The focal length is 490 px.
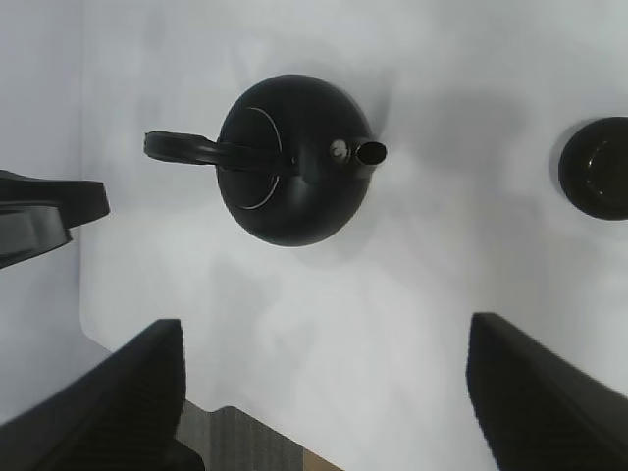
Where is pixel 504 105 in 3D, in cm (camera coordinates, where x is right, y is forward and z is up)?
(11.9, 31.0, 7.1)

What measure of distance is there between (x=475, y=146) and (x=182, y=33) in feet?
1.27

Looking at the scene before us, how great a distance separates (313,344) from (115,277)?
1.171 ft

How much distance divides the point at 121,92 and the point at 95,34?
130 millimetres

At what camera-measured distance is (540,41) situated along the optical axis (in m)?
0.30

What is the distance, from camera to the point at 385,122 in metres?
0.37

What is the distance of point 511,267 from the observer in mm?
303

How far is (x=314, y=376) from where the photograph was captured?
40.8cm

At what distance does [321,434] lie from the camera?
0.40 m

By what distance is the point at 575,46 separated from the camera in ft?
0.93

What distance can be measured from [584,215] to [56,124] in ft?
2.27

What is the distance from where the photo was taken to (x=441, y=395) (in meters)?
0.33

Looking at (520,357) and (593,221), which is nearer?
(520,357)

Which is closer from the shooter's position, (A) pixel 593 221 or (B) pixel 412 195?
(A) pixel 593 221

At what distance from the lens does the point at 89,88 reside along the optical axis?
0.72 meters

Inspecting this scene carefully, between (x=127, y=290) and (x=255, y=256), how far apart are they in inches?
9.91

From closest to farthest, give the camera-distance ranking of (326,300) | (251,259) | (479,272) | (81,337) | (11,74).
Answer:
(479,272) < (326,300) < (251,259) < (11,74) < (81,337)

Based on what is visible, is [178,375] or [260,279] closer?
[178,375]

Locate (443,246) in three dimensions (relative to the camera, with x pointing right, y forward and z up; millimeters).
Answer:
(88, 335, -19)

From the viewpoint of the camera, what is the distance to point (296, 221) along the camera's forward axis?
0.33 m

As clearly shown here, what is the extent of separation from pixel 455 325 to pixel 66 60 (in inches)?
26.12

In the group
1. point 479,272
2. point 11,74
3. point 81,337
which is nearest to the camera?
point 479,272

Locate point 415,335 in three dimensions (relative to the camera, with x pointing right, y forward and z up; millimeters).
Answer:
(71, 346, -82)
